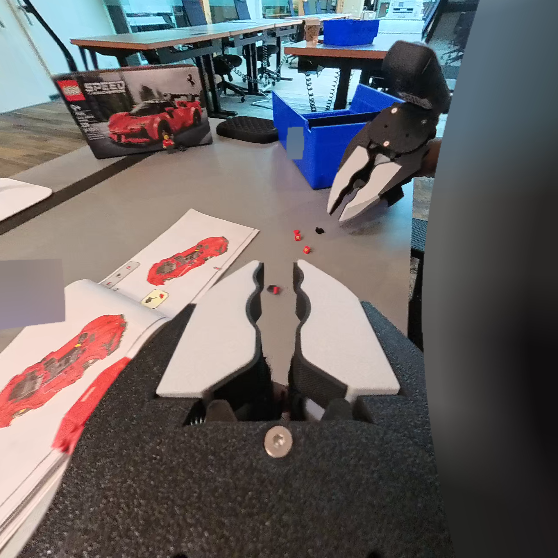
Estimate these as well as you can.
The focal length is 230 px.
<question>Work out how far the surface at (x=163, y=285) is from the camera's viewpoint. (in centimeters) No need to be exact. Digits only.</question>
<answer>28</answer>
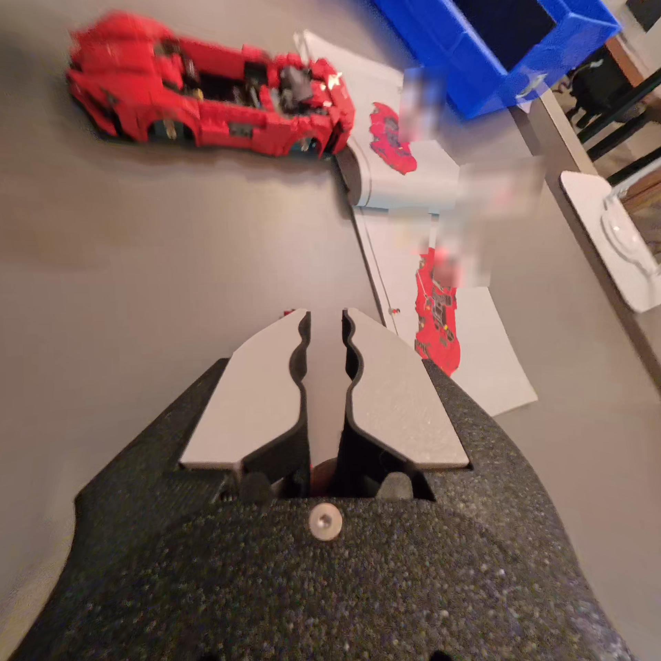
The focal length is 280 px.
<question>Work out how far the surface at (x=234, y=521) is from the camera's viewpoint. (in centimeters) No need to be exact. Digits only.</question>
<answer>5</answer>
